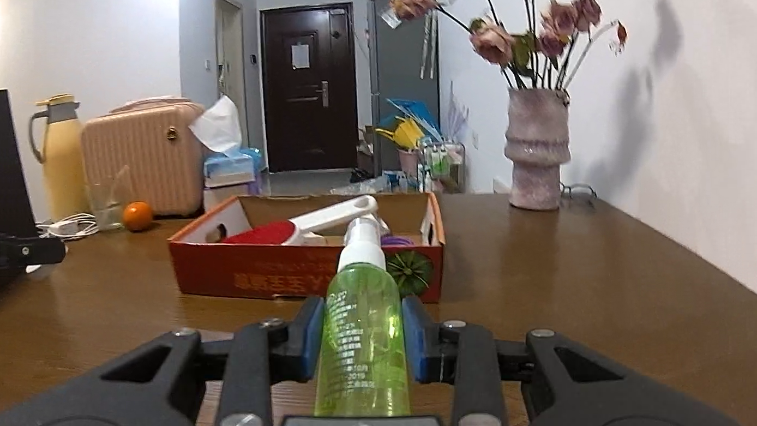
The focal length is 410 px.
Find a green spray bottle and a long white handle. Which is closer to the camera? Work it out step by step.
Green spray bottle: pixel (362, 364), depth: about 11.0 cm
Long white handle: pixel (323, 219), depth: about 52.8 cm
Comparison: 11.0 < 52.8
Closer to the camera: green spray bottle
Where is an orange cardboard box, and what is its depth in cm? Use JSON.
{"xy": [205, 268], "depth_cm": 45.3}
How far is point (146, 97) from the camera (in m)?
2.72
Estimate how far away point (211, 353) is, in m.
0.09
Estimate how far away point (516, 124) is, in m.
0.72
